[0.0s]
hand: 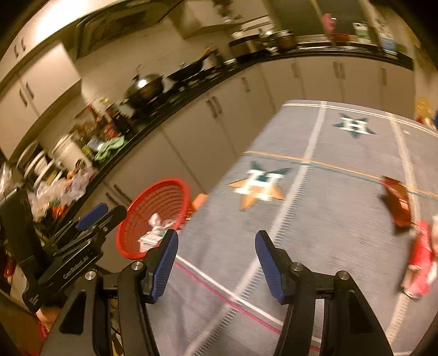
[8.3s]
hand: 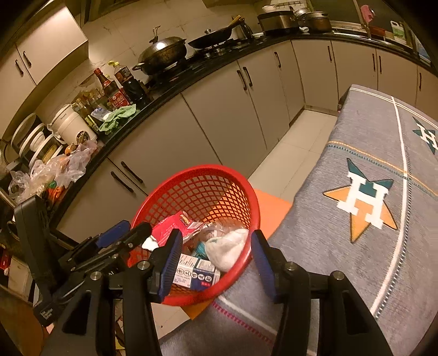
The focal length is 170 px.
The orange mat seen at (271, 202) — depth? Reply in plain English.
It's roughly 0.374 m from the lens.

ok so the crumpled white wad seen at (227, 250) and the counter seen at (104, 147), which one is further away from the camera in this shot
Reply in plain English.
The counter sits farther back.

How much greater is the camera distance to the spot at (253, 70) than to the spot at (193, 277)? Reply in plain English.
About 0.592 m further away.

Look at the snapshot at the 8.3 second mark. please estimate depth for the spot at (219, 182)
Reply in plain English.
Maybe 0.265 m.

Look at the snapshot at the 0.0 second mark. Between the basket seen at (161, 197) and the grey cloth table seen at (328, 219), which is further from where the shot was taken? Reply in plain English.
The basket is deeper.

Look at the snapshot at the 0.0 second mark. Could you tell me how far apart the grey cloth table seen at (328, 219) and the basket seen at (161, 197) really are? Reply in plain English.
Looks like 0.380 m.

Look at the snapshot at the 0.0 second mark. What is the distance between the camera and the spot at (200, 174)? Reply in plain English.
1.065 m, roughly.

